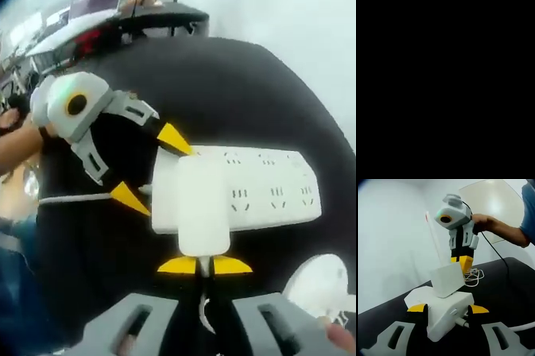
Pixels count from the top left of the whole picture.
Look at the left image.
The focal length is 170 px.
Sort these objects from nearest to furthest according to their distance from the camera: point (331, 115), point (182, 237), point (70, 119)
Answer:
point (182, 237) → point (70, 119) → point (331, 115)

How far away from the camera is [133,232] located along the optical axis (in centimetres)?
17.9

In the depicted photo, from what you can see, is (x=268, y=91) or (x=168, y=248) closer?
(x=168, y=248)

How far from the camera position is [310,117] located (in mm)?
277

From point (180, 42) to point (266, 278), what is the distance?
60.3 centimetres

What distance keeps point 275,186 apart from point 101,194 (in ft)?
0.672

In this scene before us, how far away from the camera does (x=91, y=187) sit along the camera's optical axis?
19.9cm

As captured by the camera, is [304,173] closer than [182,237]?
No

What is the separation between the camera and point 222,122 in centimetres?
24.7

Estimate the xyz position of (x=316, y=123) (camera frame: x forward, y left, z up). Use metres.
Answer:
(0.272, -0.311, 0.129)

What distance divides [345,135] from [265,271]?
0.431 meters

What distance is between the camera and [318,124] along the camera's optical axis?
0.272 m

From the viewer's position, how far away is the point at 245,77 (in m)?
0.316

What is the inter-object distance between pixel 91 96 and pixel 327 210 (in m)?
0.364

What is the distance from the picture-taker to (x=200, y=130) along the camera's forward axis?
0.239 meters

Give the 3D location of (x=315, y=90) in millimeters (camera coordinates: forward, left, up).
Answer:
(330, -407, 277)

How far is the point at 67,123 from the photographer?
145 millimetres
